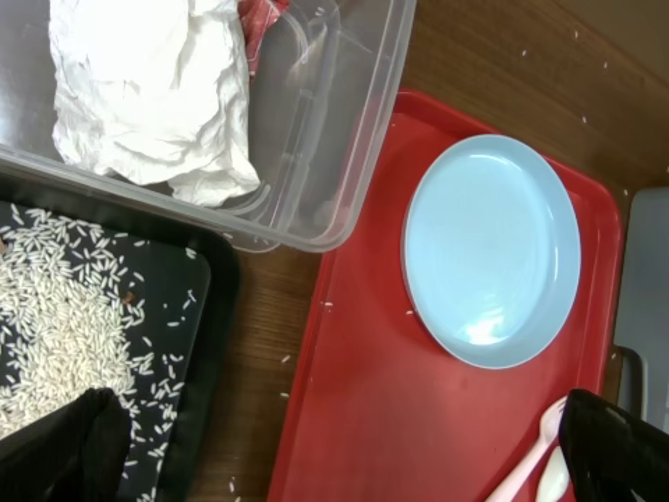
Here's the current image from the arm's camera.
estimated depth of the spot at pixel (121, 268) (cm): 26.0
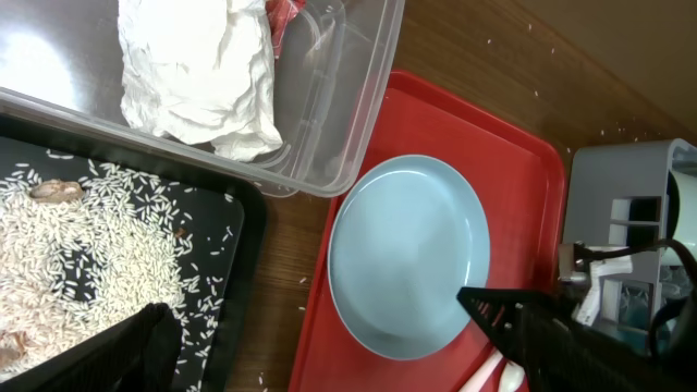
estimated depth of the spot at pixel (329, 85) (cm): 30.4
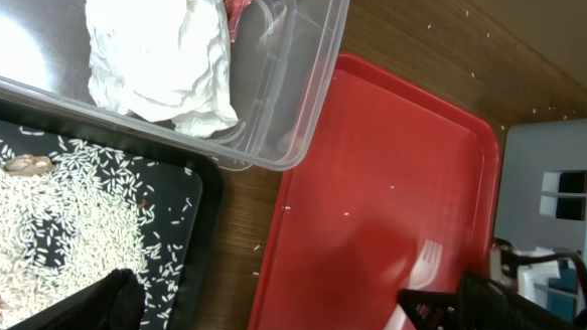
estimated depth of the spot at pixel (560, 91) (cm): 52.9
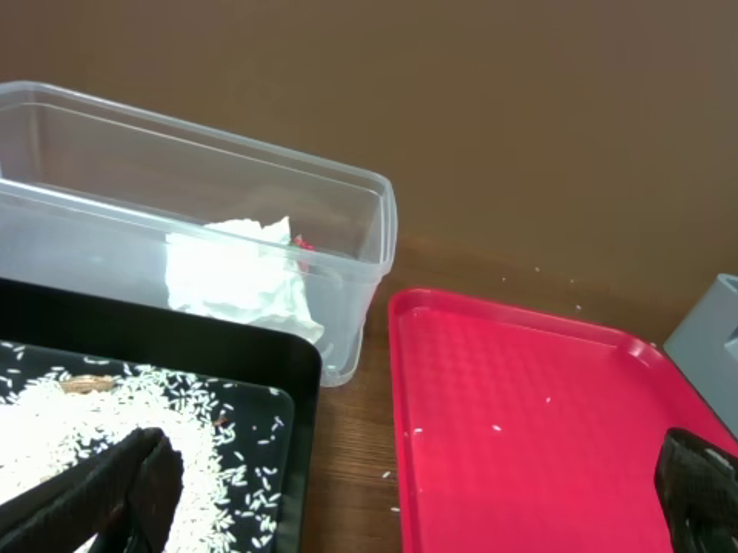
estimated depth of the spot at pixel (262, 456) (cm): 29.5
